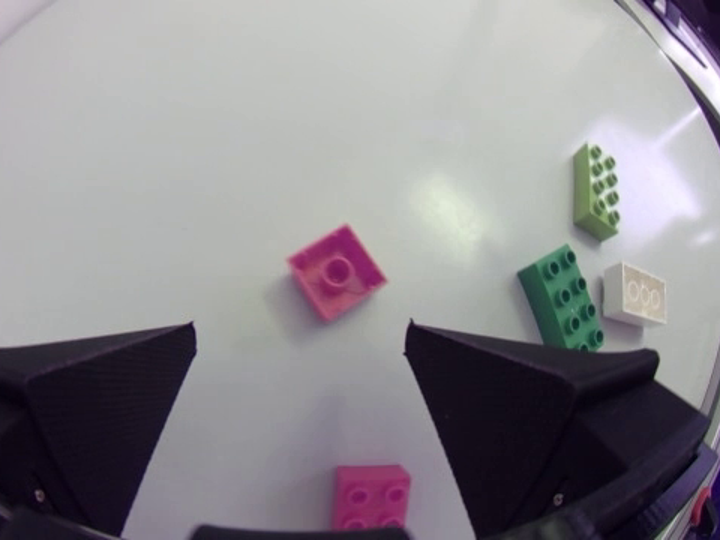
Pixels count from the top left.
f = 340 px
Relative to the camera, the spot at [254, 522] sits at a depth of 129 millimetres.
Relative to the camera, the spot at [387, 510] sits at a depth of 123 millimetres.
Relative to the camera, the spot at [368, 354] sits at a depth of 158 millimetres.
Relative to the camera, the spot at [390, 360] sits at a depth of 159 millimetres.
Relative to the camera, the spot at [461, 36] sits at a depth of 228 millimetres.
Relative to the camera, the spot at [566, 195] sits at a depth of 200 millimetres.
